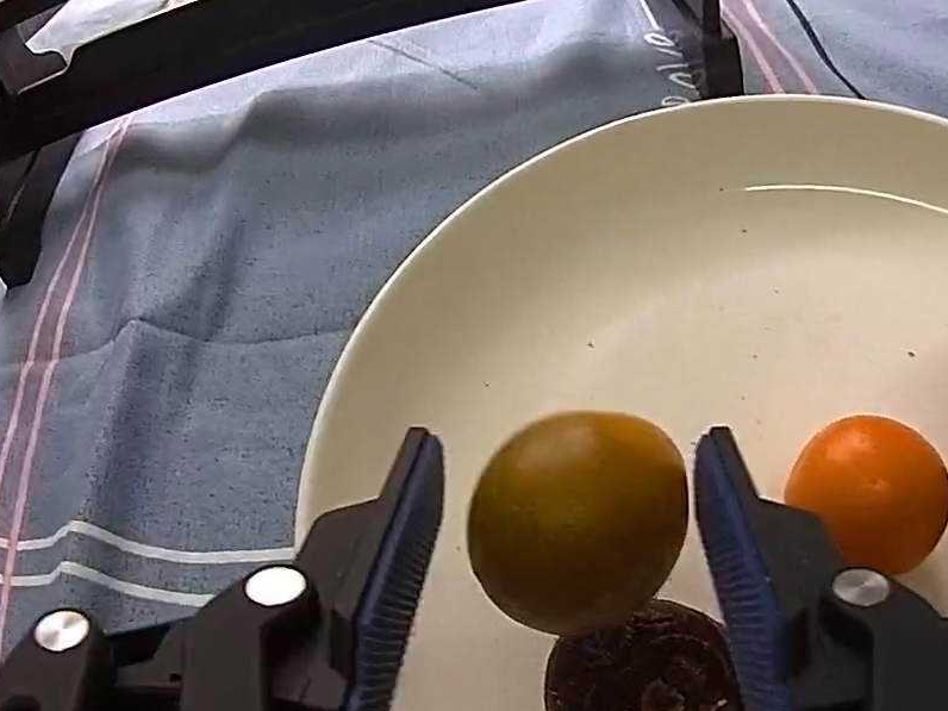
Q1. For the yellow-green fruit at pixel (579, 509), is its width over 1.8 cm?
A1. yes

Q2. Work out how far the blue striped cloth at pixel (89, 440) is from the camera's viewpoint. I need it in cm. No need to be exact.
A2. I'd estimate 19 cm.

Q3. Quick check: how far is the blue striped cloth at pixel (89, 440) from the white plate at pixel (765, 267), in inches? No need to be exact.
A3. 9 in

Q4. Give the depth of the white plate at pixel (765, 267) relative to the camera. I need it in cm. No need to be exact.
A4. Somewhere near 22 cm.

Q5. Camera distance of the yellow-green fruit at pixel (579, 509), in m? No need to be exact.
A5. Depth: 0.10 m.

